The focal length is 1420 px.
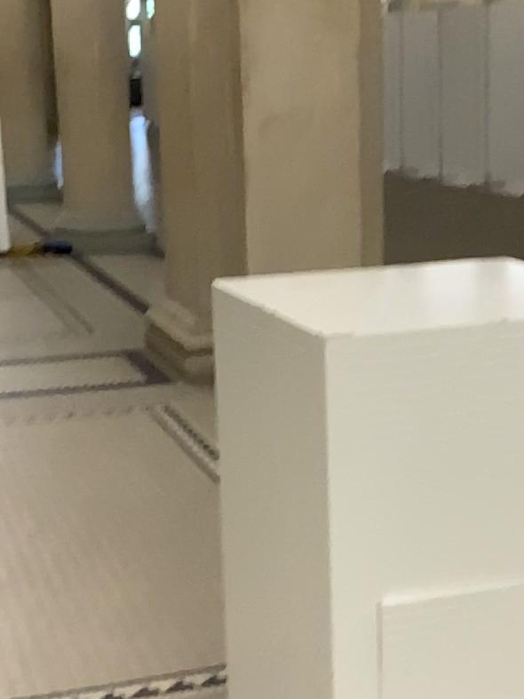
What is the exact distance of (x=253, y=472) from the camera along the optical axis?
2360 mm

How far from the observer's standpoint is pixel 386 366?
2.09 metres

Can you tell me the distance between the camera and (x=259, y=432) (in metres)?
2.34

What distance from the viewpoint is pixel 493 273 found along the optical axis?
2.25 meters

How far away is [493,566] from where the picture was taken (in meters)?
2.21

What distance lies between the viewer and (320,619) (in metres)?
2.20
